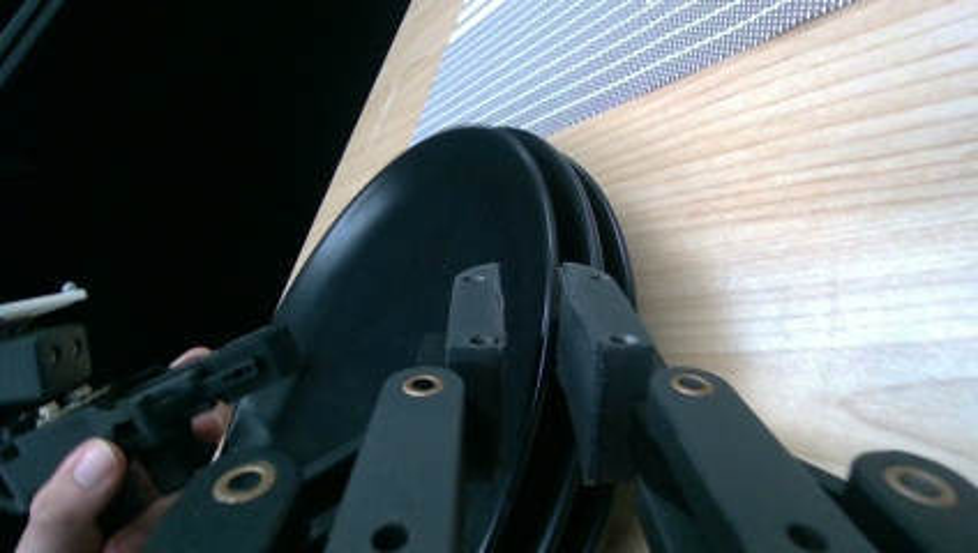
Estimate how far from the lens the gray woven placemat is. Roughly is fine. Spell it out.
Ten inches.
